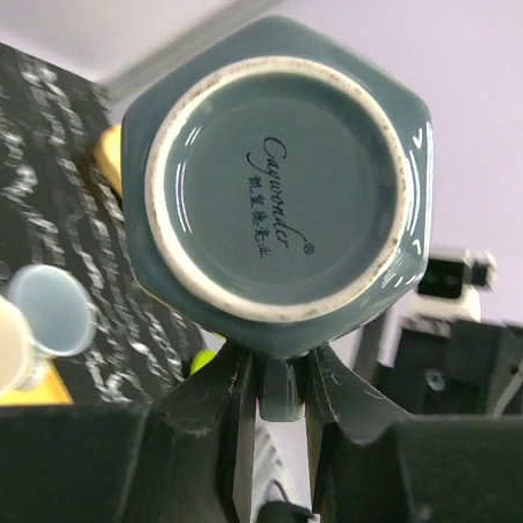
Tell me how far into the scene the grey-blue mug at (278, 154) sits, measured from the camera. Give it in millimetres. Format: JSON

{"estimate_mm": 76}

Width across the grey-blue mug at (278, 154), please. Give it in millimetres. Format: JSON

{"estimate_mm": 59}

